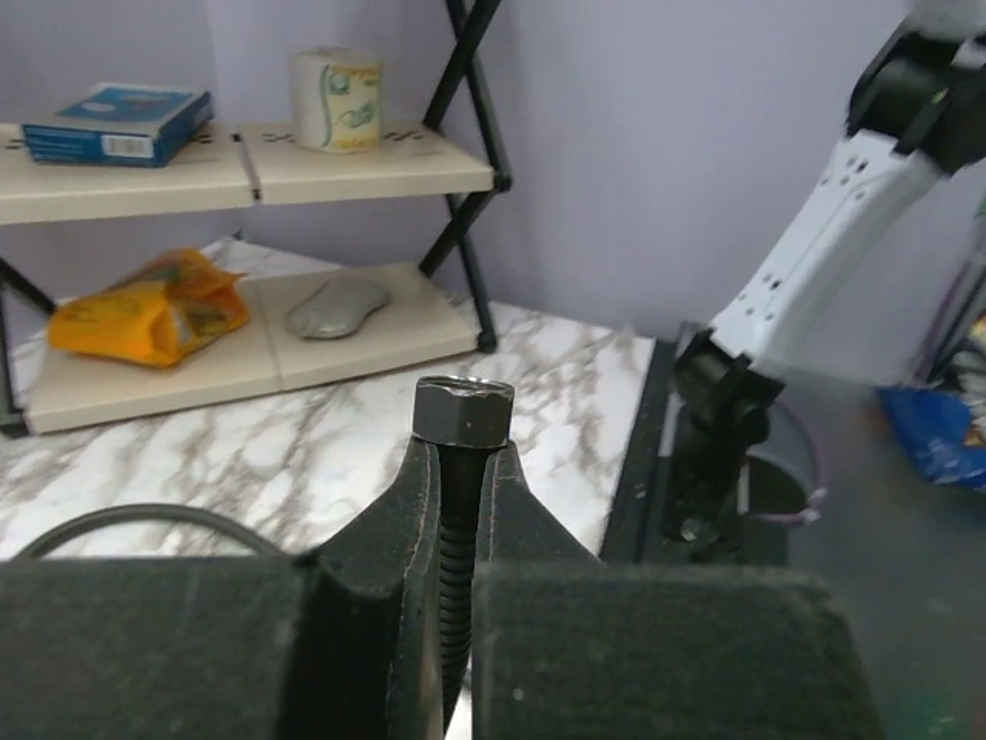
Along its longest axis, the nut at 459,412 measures 2 centimeters.
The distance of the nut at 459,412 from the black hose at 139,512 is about 50 centimeters.
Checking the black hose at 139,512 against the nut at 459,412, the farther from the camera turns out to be the black hose.
